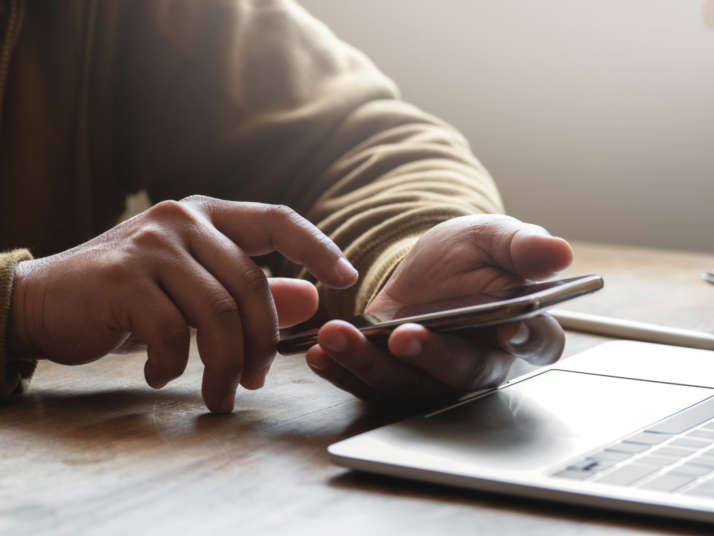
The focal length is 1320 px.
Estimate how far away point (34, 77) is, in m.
0.871
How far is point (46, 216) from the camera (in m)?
0.901
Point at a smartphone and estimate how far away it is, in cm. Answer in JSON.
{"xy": [461, 312], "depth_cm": 50.5}
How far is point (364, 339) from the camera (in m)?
0.532
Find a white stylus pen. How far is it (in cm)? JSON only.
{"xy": [638, 330], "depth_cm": 70.2}
